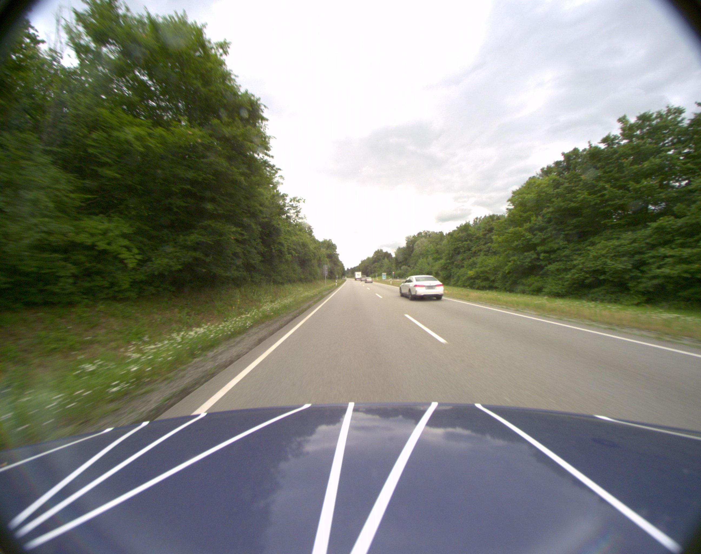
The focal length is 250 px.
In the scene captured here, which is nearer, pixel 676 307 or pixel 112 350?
pixel 112 350

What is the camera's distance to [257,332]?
8.02 m

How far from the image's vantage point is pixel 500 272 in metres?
26.8

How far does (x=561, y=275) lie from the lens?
1917 centimetres

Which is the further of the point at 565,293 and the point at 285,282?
the point at 285,282

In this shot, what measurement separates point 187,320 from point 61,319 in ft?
11.2

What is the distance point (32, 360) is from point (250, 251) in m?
10.7

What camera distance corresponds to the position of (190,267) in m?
9.63

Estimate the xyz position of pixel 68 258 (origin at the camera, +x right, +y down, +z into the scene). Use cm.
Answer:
(-738, -55, 641)

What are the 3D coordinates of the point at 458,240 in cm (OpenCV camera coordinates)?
(1873, -697, 4326)

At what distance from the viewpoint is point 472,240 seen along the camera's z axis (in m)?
45.2

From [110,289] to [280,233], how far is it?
13093 mm

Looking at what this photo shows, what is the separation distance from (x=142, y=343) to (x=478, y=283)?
32933 millimetres

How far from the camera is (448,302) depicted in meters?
12.9

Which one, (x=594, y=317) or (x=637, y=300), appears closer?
(x=594, y=317)

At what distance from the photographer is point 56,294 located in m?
5.81

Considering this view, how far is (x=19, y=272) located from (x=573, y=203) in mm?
28649

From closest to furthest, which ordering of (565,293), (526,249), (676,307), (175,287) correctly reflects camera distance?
1. (175,287)
2. (676,307)
3. (565,293)
4. (526,249)

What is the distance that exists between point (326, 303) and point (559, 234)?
70.7 ft

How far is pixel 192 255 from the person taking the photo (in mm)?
9022

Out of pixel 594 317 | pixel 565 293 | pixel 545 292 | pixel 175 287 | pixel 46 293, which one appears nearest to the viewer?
pixel 46 293

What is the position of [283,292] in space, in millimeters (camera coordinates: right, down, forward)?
(-6320, 1136, 22892)

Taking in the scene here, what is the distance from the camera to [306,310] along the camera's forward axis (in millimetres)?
12336
